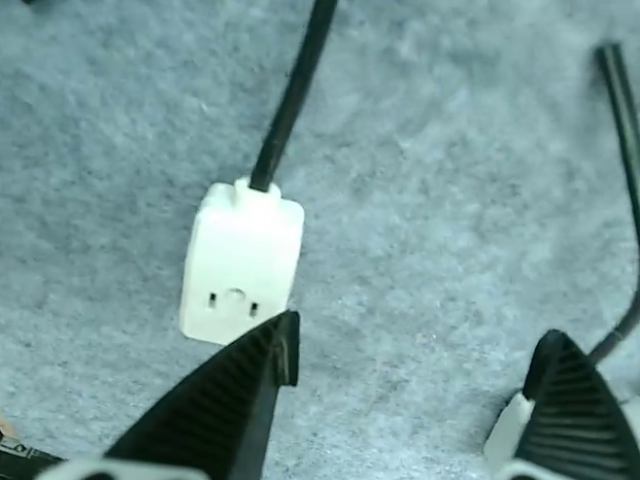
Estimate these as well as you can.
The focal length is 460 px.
Along the camera's viewing axis, the spot at pixel <433, 317> is 16.1 cm out.
In camera coordinates, the spot at pixel <577, 372> has a depth of 9.4 cm.
Of the spot at pixel <131, 410> and the spot at pixel <627, 111>, the one farther from the camera is the spot at pixel <131, 410>.
The estimated distance from the spot at pixel <577, 372> to the spot at pixel <362, 401> is 11.3 cm.
The spot at pixel <95, 441> sits 22.5 cm from the camera.
